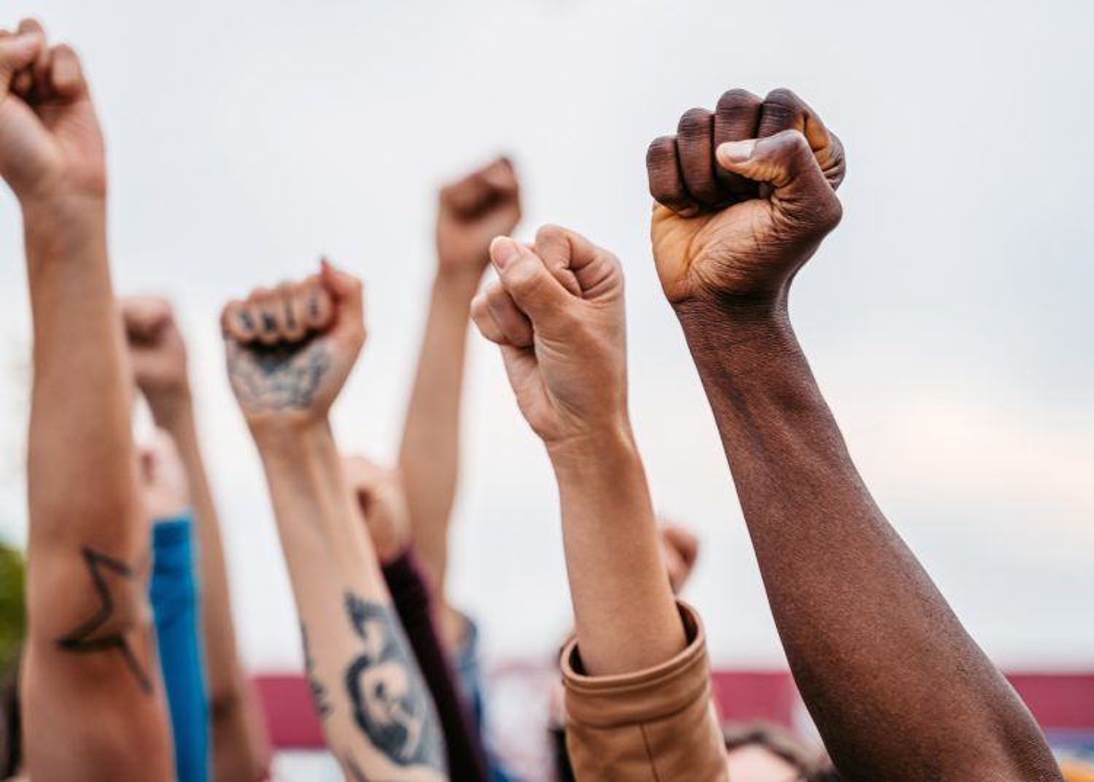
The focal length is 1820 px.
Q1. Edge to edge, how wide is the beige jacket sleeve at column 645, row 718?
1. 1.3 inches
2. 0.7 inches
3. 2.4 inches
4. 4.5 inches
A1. 4

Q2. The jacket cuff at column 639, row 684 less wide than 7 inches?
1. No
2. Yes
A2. 2

